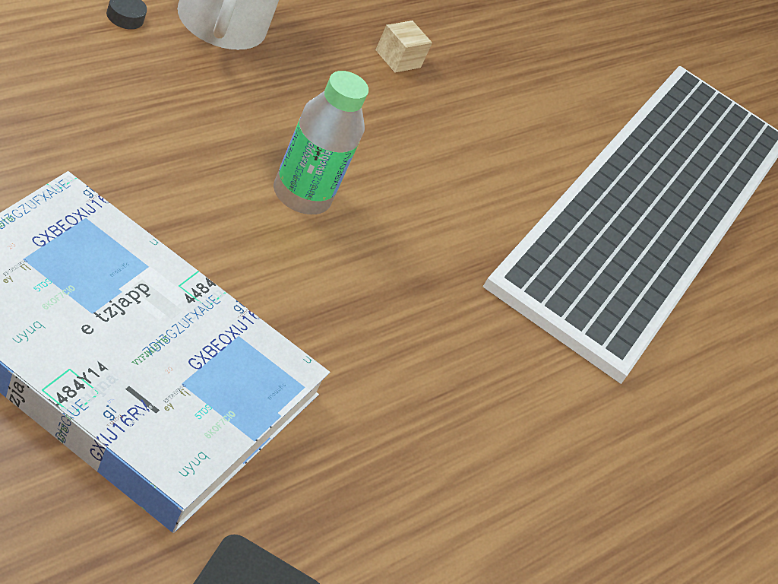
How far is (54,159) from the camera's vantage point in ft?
3.53

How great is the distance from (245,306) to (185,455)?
5.47 inches

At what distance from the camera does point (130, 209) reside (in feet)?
3.51

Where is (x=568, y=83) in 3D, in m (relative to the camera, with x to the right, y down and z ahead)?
(0.169, -0.197, 1.384)

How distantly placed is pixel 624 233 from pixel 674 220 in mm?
64

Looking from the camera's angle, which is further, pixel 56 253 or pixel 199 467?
pixel 56 253

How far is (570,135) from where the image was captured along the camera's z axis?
52.25 inches

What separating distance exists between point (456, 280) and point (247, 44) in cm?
28.3

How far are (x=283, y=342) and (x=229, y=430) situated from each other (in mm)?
90

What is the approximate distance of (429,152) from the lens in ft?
4.06

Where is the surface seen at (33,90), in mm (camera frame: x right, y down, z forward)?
(-271, -153, 1118)

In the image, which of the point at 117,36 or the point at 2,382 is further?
the point at 117,36

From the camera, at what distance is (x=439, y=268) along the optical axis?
1144mm

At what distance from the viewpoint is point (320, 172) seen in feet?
3.61

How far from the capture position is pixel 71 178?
40.64 inches

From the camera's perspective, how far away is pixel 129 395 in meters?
0.92
